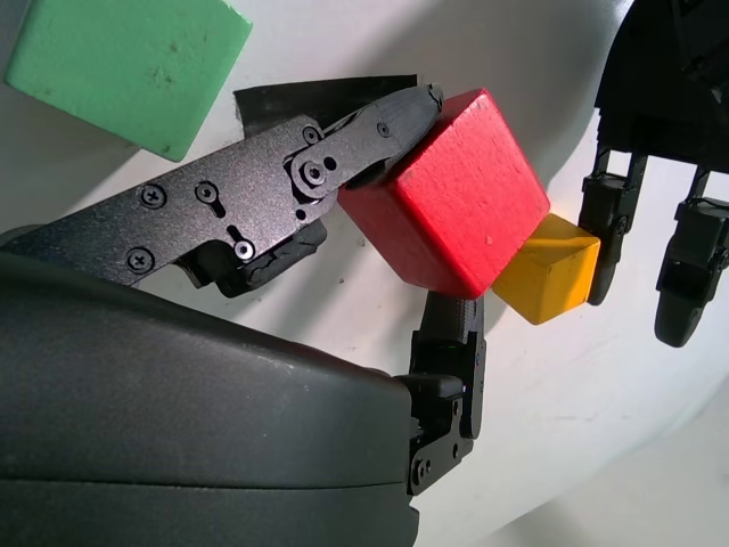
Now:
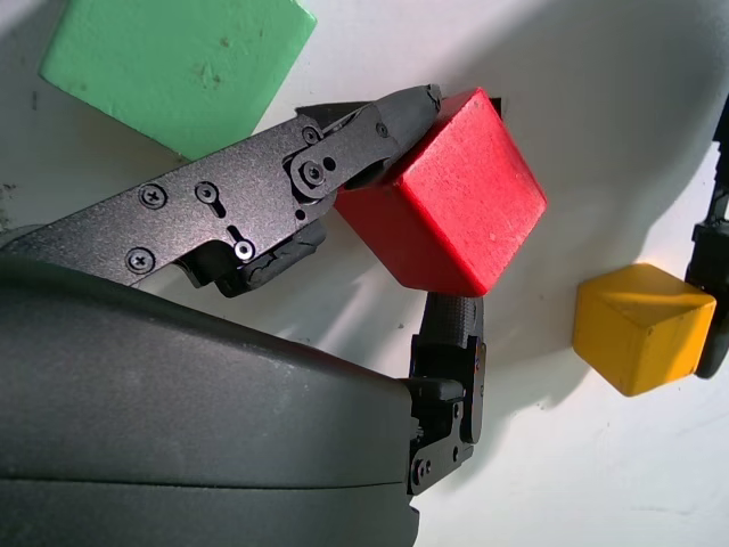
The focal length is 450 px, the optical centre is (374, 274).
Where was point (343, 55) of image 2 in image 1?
[274, 41]
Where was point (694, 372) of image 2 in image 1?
[586, 300]
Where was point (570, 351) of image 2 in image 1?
[489, 291]
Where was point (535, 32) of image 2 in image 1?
[443, 15]
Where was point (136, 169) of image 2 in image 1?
[86, 154]
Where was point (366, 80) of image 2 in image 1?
[296, 63]
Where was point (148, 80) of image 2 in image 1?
[107, 83]
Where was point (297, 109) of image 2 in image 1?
[235, 93]
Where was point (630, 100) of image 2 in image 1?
[527, 72]
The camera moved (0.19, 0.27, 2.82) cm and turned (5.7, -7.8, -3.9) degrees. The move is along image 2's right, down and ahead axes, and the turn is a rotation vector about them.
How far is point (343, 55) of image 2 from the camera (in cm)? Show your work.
Match in image 1: (274, 41)
Lens distortion: small
With the camera's turn undone = (274, 41) rotated by (-5.7, 7.8, 3.9) degrees = (353, 95)
Parallax in y = 95 − 55 = 40 px
Pixels from centre = 95 − 274 = -179 px
Depth = (focal length × move down − pixels from centre × move ahead) / parallax = (450 × 0.27 − (-179) × 2.82) / 40 = (121.5 − (-504.78)) / 40 = 626.28 / 40 = 15.7 cm
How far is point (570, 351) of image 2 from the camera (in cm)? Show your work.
Match in image 1: (489, 291)
Lens distortion: small
With the camera's turn undone = (489, 291) rotated by (-5.7, 7.8, 3.9) degrees = (555, 348)
Parallax in x = 555 − 570 = -15 px
Pixels from centre = 555 − 374 = 181 px
Depth = (focal length × move right − pixels from centre × move ahead) / parallax = (450 × 0.19 − 181 × 2.82) / (-15) = (85.5 − 510.42) / (-15) = -424.92 / (-15) = 28.3 cm
